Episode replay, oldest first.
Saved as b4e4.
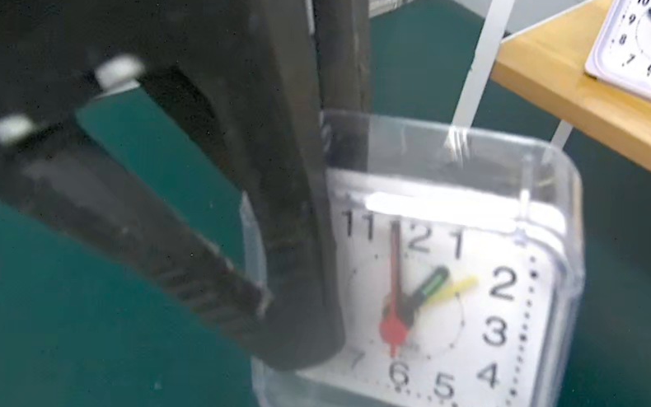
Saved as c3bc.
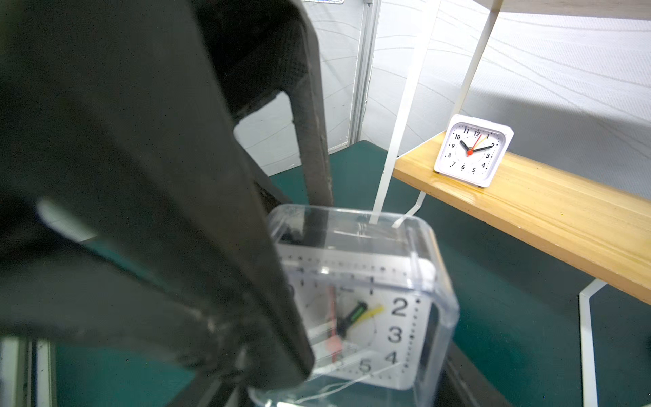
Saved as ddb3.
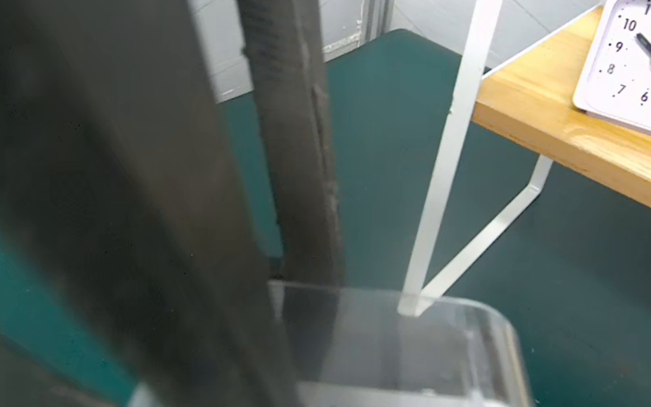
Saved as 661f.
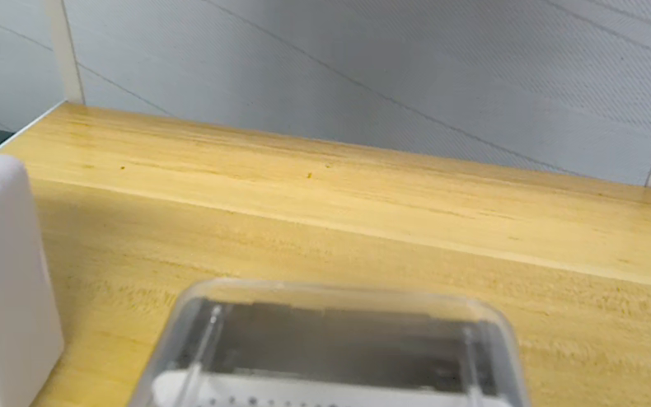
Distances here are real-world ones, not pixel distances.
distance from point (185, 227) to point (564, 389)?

About 13.0 cm.

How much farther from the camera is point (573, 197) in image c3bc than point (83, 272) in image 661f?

7.5 cm.

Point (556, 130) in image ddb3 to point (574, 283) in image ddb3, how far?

About 22.8 cm.

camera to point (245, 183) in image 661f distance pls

About 22.6 cm.

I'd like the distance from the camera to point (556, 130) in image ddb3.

About 25.7 cm.

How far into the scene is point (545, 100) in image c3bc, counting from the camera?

About 43.4 cm.

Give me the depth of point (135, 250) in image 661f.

About 19.3 cm.

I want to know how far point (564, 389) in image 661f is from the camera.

About 15.6 cm.

